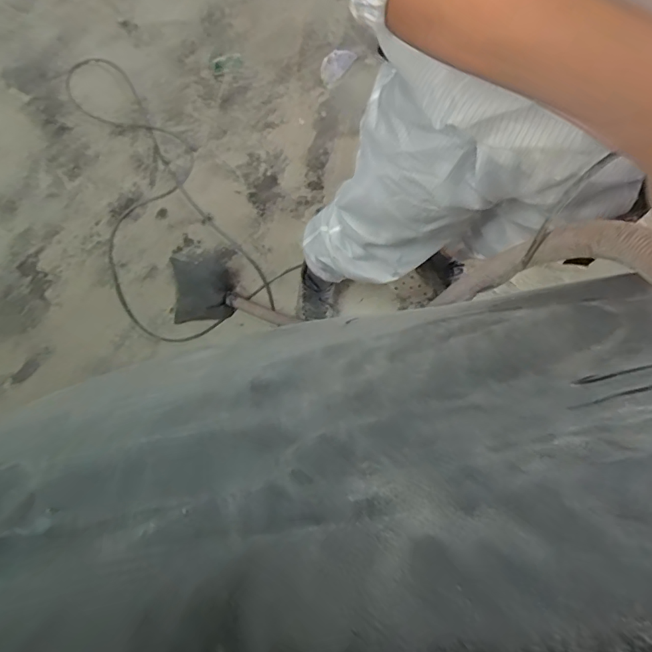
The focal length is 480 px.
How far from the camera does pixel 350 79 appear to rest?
4.757 feet

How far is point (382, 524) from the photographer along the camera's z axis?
235 millimetres

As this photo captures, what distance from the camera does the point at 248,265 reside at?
133.8cm

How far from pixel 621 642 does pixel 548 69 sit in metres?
0.261

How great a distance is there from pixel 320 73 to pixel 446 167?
1133 millimetres

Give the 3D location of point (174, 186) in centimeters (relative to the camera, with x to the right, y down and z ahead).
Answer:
(-43.8, -40.4, 137.9)

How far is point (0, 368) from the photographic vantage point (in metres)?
1.317

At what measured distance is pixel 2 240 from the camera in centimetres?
136.1

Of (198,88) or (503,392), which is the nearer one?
(503,392)

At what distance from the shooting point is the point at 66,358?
129.7 cm

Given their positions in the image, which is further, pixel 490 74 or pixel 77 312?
pixel 77 312

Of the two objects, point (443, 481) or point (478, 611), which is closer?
point (478, 611)

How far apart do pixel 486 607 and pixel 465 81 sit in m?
0.332

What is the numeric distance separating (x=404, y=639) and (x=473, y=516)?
0.068m

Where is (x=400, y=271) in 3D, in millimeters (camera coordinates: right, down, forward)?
(125, -93, 803)

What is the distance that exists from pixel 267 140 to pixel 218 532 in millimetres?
1345

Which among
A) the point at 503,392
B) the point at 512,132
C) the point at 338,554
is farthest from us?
the point at 512,132

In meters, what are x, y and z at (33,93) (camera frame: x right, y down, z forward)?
(-0.888, -0.707, 1.443)

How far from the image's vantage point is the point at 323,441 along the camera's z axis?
27.9 centimetres

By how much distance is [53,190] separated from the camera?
139.1cm

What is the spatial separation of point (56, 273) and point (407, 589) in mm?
1427

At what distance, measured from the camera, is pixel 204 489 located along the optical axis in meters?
0.271

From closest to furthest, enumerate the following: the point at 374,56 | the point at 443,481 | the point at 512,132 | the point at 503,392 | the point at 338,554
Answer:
the point at 338,554 → the point at 443,481 → the point at 503,392 → the point at 512,132 → the point at 374,56
